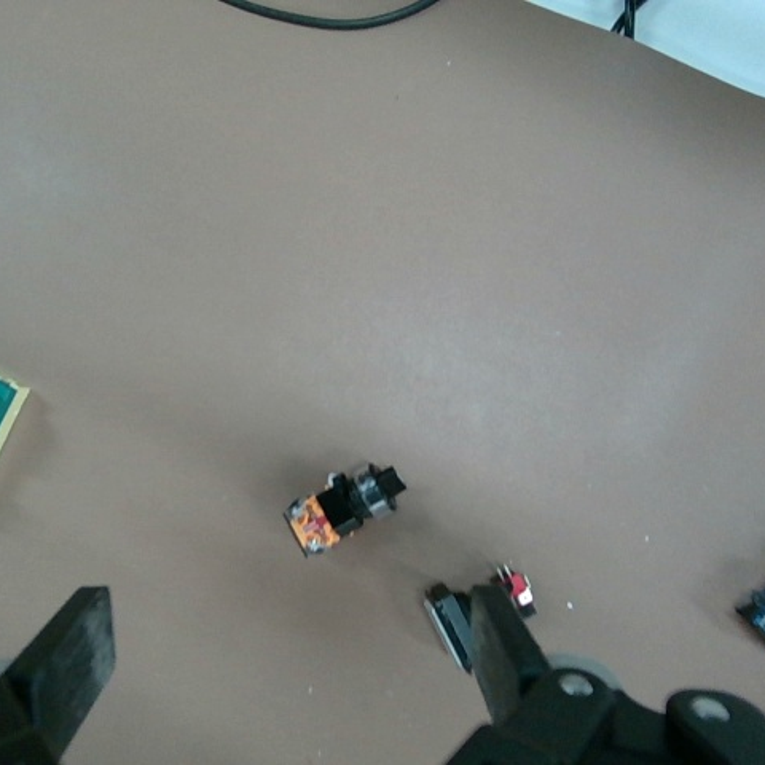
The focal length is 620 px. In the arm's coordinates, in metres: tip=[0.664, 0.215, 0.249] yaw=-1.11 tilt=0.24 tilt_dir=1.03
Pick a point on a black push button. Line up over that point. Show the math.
Black push button: at (455, 625)
Where the gripper would land: (358, 508)
Error right in the image ≈ 0.059 m
Error up in the image ≈ -0.072 m
Image right, in the arm's axes = (cos(yaw), sin(yaw)) = (cos(-1.11), sin(-1.11)) = (0.445, -0.896)
Image up, in the arm's axes = (-sin(yaw), cos(yaw)) = (0.896, 0.445)
Move = error right × image right + error up × image up = 0.059 × (0.445, -0.896) + (-0.072) × (0.896, 0.445) = (-0.038, -0.085) m
Target = tip + move = (0.664, 0.215) + (-0.038, -0.085) = (0.626, 0.130) m
Length of the move = √((-0.038)² + (-0.085)²) = 0.093 m
Lined up before moving (within 0.02 m)? 0.093 ≥ 0.02, so no
